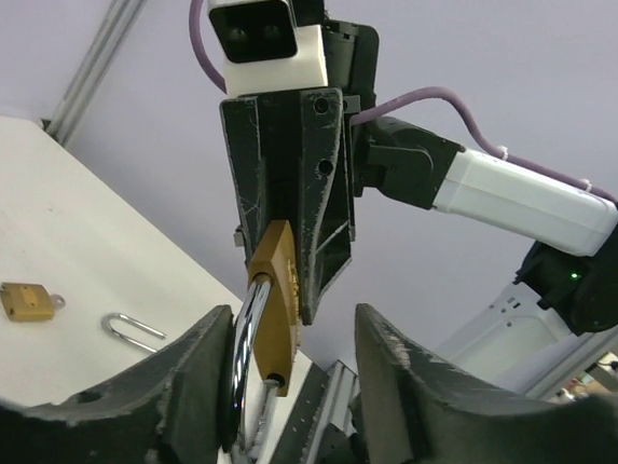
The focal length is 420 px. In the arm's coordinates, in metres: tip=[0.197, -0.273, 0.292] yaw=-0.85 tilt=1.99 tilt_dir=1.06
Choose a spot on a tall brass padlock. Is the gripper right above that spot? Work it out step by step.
Tall brass padlock: pixel (27, 302)
Going straight down, the gripper lands: below the image
Error right in the image ≈ -0.154 m
Error up in the image ≈ 0.256 m
Image right, in the arm's axes = (cos(yaw), sin(yaw)) = (cos(-0.85), sin(-0.85)) = (0.660, -0.751)
Image up, in the arm's axes = (-sin(yaw), cos(yaw)) = (0.751, 0.660)
Move = error right × image right + error up × image up = -0.154 × (0.660, -0.751) + 0.256 × (0.751, 0.660) = (0.091, 0.285) m
Goal = tip + move = (0.197, -0.273) + (0.091, 0.285) = (0.288, 0.012) m
Distance to move = √(0.091² + 0.285²) = 0.299 m
Lined up (within 0.02 m)? 0.299 ≥ 0.02, so no
